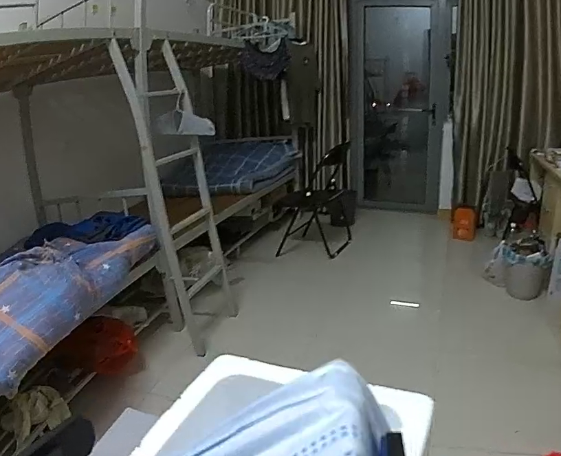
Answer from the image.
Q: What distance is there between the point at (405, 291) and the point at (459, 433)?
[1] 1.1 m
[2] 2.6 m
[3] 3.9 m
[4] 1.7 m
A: 1
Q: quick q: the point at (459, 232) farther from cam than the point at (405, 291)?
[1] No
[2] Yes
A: 2
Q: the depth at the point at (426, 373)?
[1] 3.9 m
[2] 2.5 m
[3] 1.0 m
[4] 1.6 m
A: 4
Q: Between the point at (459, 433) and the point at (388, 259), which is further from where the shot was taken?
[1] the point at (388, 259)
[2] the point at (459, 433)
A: 1
